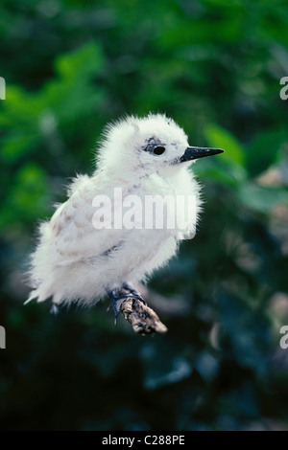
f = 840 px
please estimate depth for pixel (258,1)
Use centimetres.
58.9 centimetres
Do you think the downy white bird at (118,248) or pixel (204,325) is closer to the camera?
The downy white bird at (118,248)
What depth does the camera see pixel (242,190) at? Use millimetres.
536 millimetres
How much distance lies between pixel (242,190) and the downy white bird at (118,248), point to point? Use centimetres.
10.9 centimetres
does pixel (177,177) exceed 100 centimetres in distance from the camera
No
